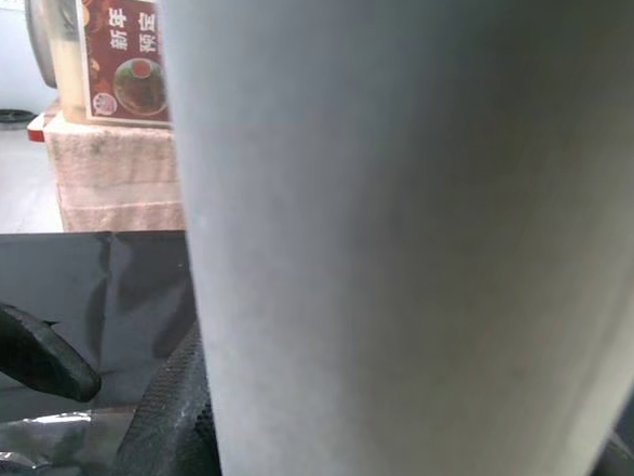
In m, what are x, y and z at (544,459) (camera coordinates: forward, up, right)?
(0.062, -0.031, 0.032)

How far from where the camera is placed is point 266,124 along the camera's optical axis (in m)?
0.046

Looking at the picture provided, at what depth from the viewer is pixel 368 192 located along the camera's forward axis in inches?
1.84

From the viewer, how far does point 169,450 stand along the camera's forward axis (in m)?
0.061

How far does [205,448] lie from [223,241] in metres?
0.032

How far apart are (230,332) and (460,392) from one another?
3.1 centimetres

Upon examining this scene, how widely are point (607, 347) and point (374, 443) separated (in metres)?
0.032

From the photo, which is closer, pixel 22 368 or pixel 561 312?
pixel 561 312

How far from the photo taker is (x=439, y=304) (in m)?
0.050

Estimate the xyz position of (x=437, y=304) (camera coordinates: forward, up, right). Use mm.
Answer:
(50, -8, 14)

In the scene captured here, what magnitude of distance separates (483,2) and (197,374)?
0.060 metres

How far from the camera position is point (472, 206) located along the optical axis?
0.151 feet

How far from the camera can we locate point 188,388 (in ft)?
0.215

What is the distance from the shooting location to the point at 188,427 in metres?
0.063

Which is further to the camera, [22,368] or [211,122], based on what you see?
[22,368]

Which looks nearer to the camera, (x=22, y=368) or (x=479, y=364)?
(x=479, y=364)

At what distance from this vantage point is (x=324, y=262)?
0.050m

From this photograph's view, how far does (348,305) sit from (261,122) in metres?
0.023

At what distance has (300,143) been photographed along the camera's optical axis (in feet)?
0.151

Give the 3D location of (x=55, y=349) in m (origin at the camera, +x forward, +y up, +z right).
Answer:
(0.174, -0.046, -0.107)
